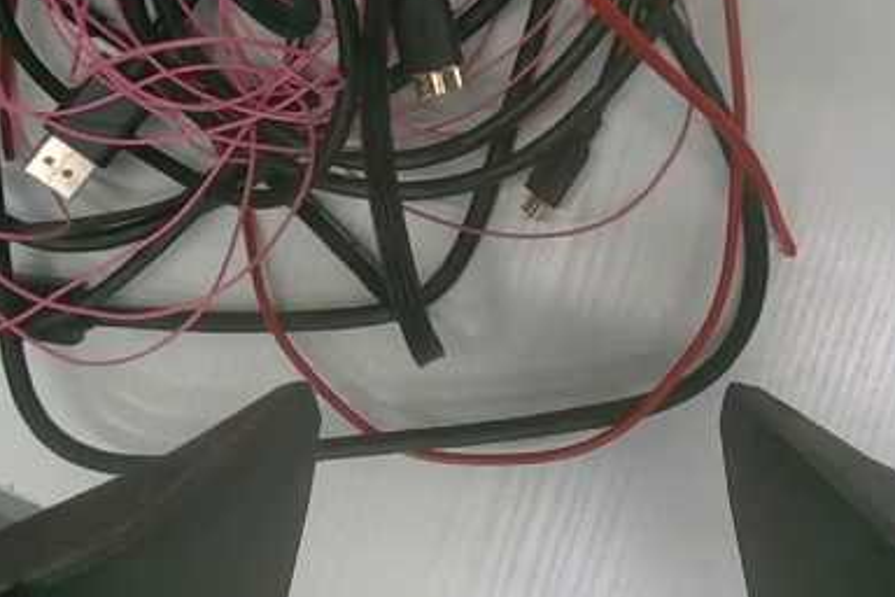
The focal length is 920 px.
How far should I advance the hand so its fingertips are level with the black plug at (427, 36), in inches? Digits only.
4.8
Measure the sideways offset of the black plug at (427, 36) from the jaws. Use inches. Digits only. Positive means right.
-1.0
